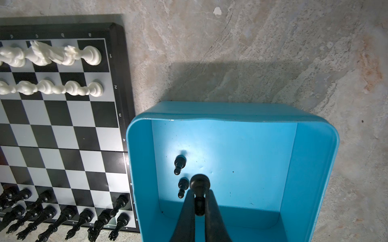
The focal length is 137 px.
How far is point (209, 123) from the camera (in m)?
0.175
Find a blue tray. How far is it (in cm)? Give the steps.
Position in the image: (314, 147)
Edge pixels: (133, 171), (331, 171)
Apparent size = 331 - 133 = 198 px
Physical size ≈ 18.5 cm
Distance = focal length * physical size / apparent size = 137 * 18.5 / 198 = 12.8 cm
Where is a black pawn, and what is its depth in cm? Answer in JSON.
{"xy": [199, 183], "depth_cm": 10.0}
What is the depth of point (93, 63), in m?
0.148
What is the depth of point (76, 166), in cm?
19.6
